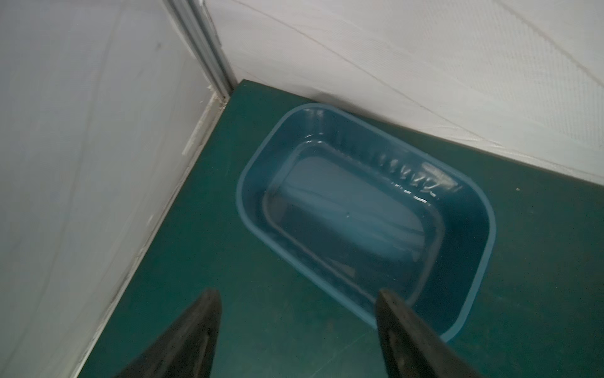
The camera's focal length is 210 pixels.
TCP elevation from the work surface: 6.8 inches.
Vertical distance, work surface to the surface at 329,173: 0.0 inches.
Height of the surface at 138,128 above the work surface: 2.5 inches.
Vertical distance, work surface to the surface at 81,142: 4.2 inches.
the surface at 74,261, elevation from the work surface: 2.1 inches.
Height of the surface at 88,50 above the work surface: 5.7 inches.
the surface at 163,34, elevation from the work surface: 4.2 inches.
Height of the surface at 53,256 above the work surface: 3.0 inches.
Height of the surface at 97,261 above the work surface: 1.1 inches.
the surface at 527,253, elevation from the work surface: 0.0 inches.
